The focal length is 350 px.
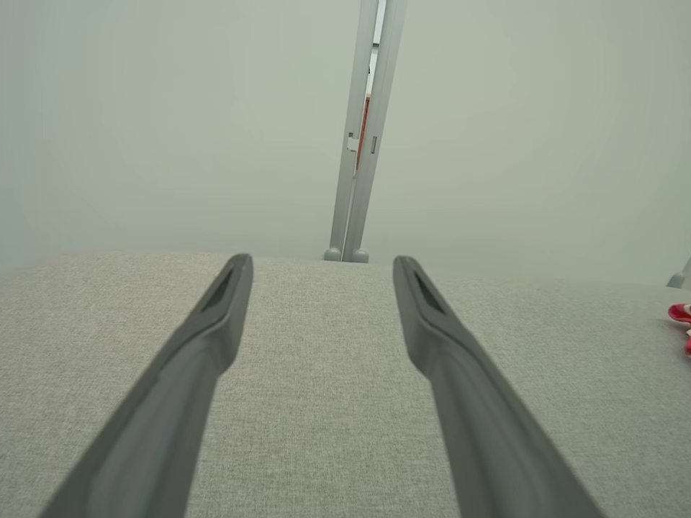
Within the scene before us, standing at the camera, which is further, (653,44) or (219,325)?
(653,44)

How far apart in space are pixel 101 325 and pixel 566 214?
97.9 centimetres

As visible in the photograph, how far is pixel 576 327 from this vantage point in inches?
16.60

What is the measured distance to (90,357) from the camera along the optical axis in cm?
27.1

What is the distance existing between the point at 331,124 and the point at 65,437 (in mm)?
655

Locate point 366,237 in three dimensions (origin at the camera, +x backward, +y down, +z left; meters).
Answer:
(-0.845, -0.052, -0.052)

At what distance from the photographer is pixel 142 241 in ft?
2.47

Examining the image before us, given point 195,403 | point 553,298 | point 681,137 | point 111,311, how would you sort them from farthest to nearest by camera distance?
point 681,137, point 553,298, point 111,311, point 195,403

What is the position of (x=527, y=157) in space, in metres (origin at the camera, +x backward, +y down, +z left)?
(-0.810, -0.229, -0.408)

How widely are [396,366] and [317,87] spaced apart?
57.0 cm

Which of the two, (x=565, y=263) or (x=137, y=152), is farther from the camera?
(x=565, y=263)

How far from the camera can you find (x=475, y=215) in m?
0.86

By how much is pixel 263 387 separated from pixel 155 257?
0.859 feet

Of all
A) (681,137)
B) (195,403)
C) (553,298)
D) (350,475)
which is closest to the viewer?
(195,403)

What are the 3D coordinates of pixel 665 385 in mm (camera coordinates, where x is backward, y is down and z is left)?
(-352, 121, -305)

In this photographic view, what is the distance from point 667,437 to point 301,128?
0.68 m

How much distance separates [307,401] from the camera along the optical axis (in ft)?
0.88

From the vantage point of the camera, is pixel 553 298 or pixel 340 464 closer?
pixel 340 464

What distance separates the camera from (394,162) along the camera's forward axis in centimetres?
76.7

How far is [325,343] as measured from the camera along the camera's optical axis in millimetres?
327

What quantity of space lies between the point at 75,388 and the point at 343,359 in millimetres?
212

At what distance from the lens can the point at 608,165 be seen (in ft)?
2.80

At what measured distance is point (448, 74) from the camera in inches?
27.62
